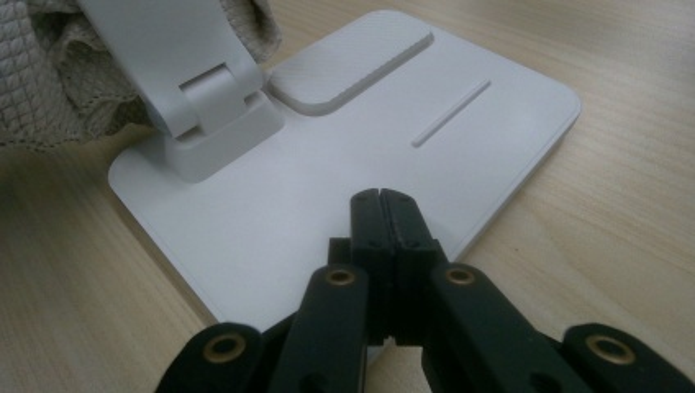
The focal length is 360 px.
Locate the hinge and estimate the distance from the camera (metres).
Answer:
[212,105], 0.122 metres

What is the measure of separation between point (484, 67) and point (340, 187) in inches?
4.15

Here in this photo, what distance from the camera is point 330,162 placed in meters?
0.131

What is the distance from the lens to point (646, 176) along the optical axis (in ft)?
0.477

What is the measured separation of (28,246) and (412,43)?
0.610ft

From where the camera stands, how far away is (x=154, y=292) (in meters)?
0.124

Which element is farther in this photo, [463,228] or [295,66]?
[295,66]

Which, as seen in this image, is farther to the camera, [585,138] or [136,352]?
[585,138]

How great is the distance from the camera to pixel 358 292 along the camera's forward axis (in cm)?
6.6

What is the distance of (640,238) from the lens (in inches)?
5.05

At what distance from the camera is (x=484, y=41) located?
21.4 cm

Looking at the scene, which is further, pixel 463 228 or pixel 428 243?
pixel 463 228

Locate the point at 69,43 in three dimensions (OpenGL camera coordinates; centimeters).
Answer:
(-8.5, 4.7, -10.8)

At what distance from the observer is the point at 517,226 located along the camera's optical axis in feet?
0.438

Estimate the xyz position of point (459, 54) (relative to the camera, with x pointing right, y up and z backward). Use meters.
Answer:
(0.056, 0.070, -0.176)

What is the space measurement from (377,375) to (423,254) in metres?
0.047

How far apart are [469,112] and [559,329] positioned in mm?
89

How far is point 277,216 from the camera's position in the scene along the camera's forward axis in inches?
4.13
